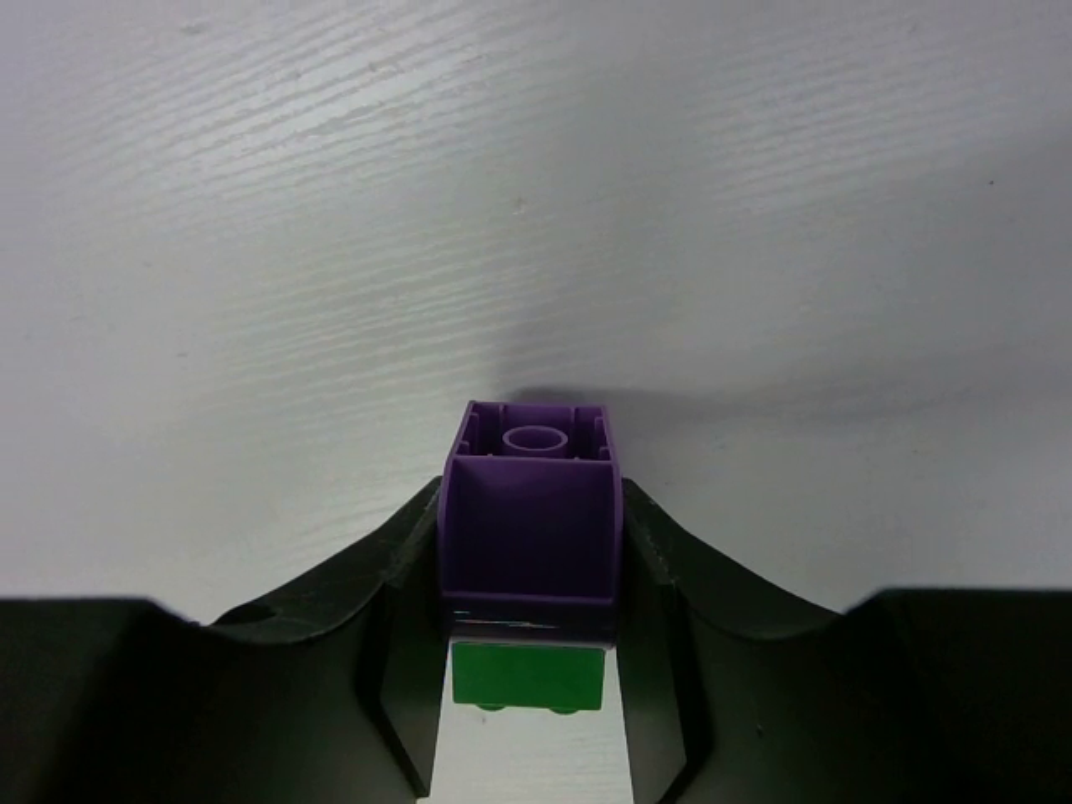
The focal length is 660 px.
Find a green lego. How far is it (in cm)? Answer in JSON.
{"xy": [530, 677], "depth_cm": 12.8}
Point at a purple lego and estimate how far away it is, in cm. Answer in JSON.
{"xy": [533, 511], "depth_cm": 11.8}
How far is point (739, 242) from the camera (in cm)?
15.1
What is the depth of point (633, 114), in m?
0.145
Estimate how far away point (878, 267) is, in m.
0.148
